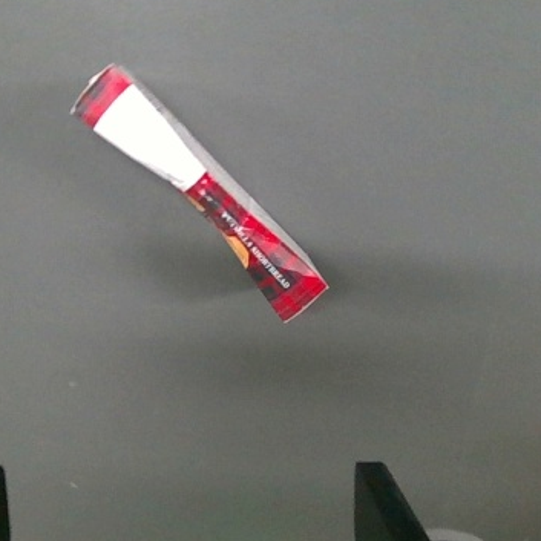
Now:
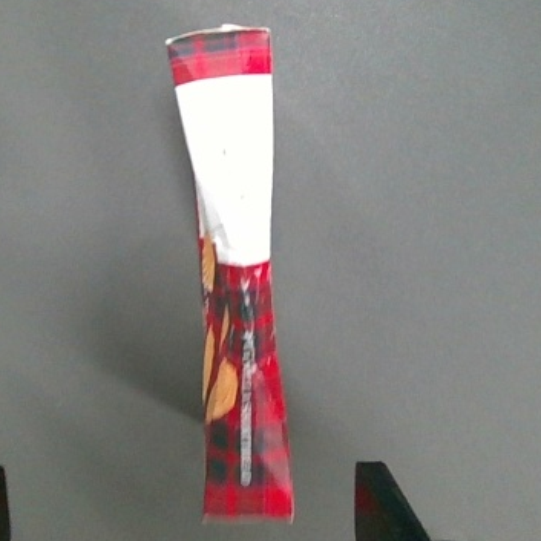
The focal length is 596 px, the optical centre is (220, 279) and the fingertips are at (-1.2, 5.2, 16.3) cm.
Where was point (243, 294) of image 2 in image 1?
[205, 197]
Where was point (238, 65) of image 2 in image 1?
[112, 94]
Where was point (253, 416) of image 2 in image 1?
[261, 250]
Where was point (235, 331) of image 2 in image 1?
[218, 218]
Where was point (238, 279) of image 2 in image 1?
[198, 192]
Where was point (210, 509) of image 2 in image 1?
[284, 315]
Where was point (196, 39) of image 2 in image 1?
[84, 98]
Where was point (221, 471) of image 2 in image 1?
[271, 291]
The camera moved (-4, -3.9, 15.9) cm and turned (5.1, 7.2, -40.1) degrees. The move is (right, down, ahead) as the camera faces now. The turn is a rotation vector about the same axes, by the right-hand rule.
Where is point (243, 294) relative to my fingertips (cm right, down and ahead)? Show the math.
In image 1: (205, 197)
Lens distortion: small
With the camera's turn undone = (205, 197) rotated by (-5.1, -7.2, 40.1) degrees = (175, 231)
Disparity in x = 175 - 243 = -68 px
Pixels from centre = 175 - 220 = -45 px
Depth = (focal length * move right - pixels from centre * move ahead) / disparity = (596 * (-4) - (-45) * 15.9) / (-68) = (-2384 - (-715.5)) / (-68) = -1668.5 / (-68) = 24.5 cm
Right of the camera = (x - centre x) * depth / focal length = (243 - 220) * 24.5 / 596 = 0.9 cm
Down from the camera = (y - centre y) * depth / focal length = (294 - 279) * 24.5 / 596 = 0.6 cm
From the fingertips = (right, down, depth) - fingertips = (0.9, 0.6, 24.5) - (-1.2, 5.2, 16.3) = (2.1, -4.6, 8.2) cm
Between the fingers? no
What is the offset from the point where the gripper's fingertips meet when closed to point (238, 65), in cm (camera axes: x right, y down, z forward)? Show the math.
In image 1: (112, 94)
Lens distortion: small
With the camera's turn undone = (112, 94) rotated by (-5.1, -7.2, 40.1) degrees = (170, 94)
Disparity in x = 170 - 238 = -68 px
Pixels from centre = 170 - 220 = -50 px
Depth = (focal length * move right - pixels from centre * move ahead) / disparity = (596 * (-4) - (-50) * 15.9) / (-68) = (-2384 - (-795)) / (-68) = -1589 / (-68) = 23.4 cm
Right of the camera = (x - centre x) * depth / focal length = (238 - 220) * 23.4 / 596 = 0.7 cm
Down from the camera = (y - centre y) * depth / focal length = (65 - 279) * 23.4 / 596 = -8.4 cm
From the fingertips = (right, down, depth) - fingertips = (0.7, -8.4, 23.4) - (-1.2, 5.2, 16.3) = (1.9, -13.6, 7.1) cm
Between the fingers? no
